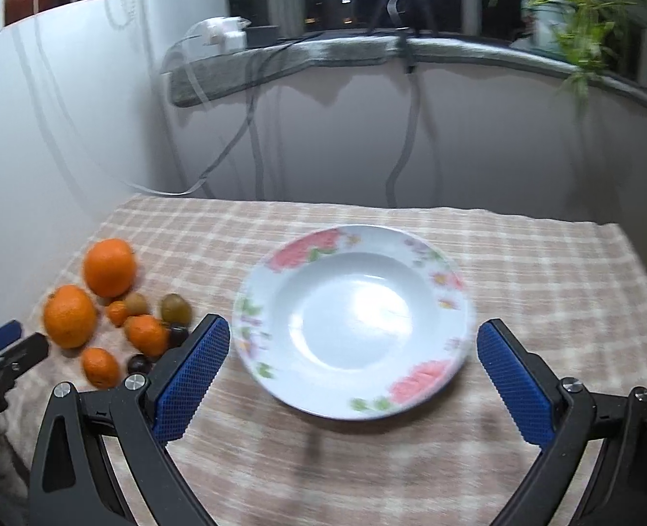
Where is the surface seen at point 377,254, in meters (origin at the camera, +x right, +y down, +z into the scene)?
(0.049, -0.008, 0.270)

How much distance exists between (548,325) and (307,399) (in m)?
0.208

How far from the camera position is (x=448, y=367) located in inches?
6.69

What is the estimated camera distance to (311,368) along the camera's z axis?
0.209 metres

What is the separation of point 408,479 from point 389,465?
1.6 cm

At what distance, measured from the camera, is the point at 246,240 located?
1.113 feet

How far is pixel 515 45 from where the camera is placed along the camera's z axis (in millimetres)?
615

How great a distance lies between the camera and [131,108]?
42.8 centimetres

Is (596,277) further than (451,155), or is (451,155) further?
(451,155)

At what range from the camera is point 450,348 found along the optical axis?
0.600 ft

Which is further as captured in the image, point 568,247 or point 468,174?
point 468,174

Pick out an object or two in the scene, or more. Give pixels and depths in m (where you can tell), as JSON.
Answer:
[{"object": "window ledge", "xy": [299, 54]}, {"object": "white floral plate", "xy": [353, 321], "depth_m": 0.238}, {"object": "potted plant", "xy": [567, 9]}, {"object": "checked tablecloth", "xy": [543, 292], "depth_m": 0.230}]

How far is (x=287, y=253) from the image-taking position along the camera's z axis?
0.270 m

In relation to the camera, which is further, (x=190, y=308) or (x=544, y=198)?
(x=544, y=198)

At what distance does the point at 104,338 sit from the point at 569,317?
457 mm

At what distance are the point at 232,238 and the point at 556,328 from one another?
0.353 meters

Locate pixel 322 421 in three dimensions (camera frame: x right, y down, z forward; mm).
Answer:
(-3, 108, 185)

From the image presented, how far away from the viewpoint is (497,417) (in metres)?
0.161
